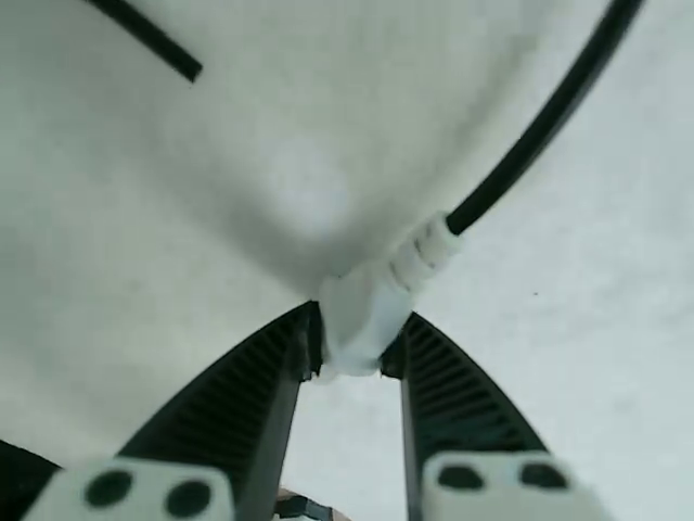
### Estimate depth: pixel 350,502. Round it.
21 cm

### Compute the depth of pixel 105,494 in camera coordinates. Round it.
7 cm

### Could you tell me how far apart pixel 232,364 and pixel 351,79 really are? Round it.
6 cm

